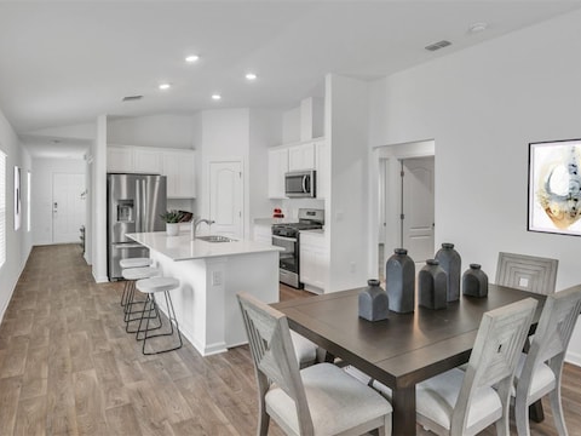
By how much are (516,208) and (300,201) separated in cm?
359

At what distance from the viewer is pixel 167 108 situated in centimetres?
640

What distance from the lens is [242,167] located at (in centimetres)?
674

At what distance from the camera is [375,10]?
302 cm

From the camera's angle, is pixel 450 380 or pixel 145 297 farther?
pixel 145 297

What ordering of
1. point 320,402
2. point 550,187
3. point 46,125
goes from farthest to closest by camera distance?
1. point 46,125
2. point 550,187
3. point 320,402

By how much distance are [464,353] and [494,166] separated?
262cm

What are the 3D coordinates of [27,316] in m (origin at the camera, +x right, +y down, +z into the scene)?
(-3.01, 1.13, 4.51)

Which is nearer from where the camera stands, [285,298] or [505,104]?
[505,104]

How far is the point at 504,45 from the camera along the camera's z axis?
361cm

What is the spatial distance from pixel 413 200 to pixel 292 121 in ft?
8.52

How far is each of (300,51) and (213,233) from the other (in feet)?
12.5

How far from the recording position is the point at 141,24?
2.69 m

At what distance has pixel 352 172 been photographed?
16.3 ft

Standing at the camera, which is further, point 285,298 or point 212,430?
point 285,298

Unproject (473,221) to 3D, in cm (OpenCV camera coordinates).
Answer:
(183, 3, 395)

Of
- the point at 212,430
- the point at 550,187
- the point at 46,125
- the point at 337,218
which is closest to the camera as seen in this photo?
the point at 212,430

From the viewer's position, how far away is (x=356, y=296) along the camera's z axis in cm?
250

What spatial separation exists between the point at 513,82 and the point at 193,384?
12.2 ft

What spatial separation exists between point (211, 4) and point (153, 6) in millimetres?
366

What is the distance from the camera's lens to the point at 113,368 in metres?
3.16

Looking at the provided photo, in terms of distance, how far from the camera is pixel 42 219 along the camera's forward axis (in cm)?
1075

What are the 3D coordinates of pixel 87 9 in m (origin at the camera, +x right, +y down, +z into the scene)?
(-1.19, -1.22, 2.31)
